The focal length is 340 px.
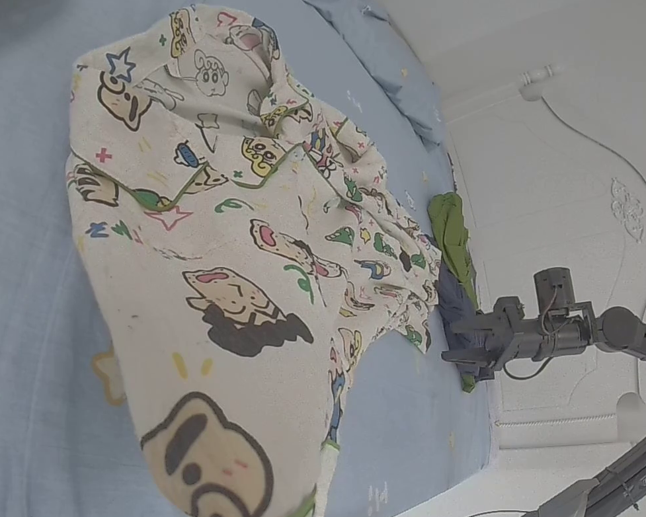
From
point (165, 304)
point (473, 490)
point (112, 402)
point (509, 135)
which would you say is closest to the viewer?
point (165, 304)

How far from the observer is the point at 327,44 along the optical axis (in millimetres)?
641

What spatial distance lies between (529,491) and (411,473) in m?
0.697

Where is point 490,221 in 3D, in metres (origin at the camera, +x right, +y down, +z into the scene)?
(0.592, -0.152, 1.202)

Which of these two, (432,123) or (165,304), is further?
(432,123)

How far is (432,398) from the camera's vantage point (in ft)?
1.749

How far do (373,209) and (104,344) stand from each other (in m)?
0.365

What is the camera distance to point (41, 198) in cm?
15.7

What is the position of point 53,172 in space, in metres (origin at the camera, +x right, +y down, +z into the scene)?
(-0.151, -0.059, 0.167)

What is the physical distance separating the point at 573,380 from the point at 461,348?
19.80 inches

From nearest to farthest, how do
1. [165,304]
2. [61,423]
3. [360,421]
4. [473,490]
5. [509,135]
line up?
1. [165,304]
2. [61,423]
3. [360,421]
4. [473,490]
5. [509,135]

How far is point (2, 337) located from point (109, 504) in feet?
0.329

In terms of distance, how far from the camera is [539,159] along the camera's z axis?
1176mm

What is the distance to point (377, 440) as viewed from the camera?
1.150 ft

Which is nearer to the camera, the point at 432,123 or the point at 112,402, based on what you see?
the point at 112,402

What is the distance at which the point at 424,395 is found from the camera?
0.506 metres

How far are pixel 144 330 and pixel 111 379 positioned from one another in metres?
0.096

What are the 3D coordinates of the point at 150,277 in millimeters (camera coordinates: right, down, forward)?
(-60, 4, 112)

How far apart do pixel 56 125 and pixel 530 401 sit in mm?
1160

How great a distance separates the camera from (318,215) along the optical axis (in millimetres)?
339

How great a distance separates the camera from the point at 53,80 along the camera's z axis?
0.599 feet

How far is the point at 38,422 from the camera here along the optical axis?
11.5 cm

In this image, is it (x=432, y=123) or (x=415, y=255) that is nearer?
(x=415, y=255)
